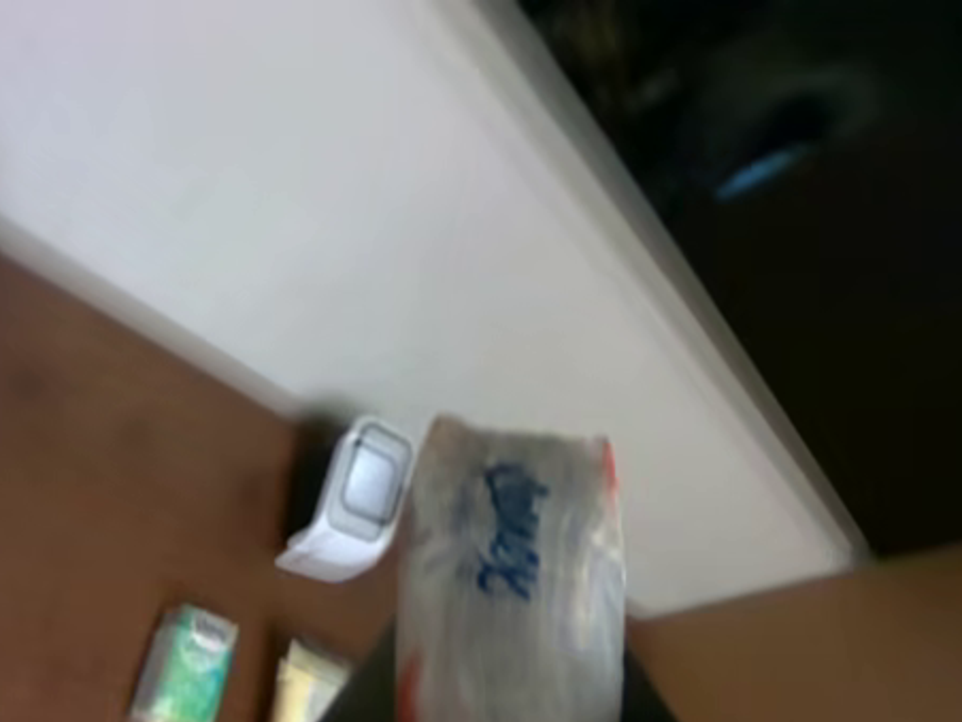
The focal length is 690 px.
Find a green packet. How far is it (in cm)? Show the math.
Location: (177, 693)
Edges: (144, 669), (220, 691)
Span in pixels = sqrt((220 - 144)**2 + (691 - 669)**2) = 79 px
True span ~ 5.4 cm
Depth = focal length * true span / span in pixels = 690 * 5.4 / 79 = 47.2 cm
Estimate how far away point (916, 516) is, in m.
0.935
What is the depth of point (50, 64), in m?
0.393
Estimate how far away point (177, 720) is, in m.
0.462
